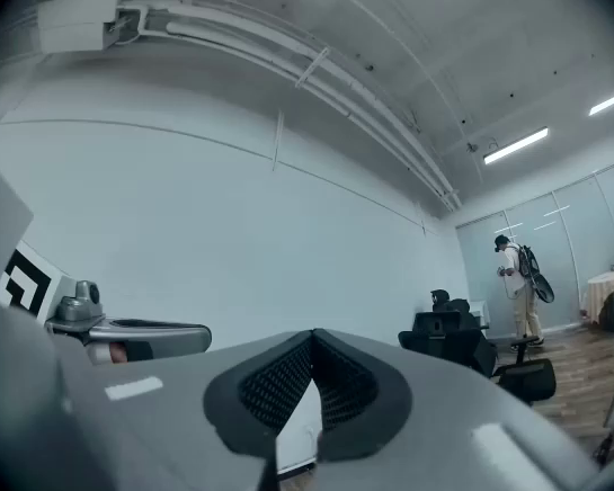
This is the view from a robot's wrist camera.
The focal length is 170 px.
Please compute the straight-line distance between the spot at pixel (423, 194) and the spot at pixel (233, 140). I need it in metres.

I'd say 3.289 meters.

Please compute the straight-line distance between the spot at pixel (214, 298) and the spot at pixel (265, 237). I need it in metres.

I'd say 0.431 meters.

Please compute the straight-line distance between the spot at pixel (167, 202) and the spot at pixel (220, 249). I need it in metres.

I'd say 0.380 meters.

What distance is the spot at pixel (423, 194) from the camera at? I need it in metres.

It's about 2.828 meters away.

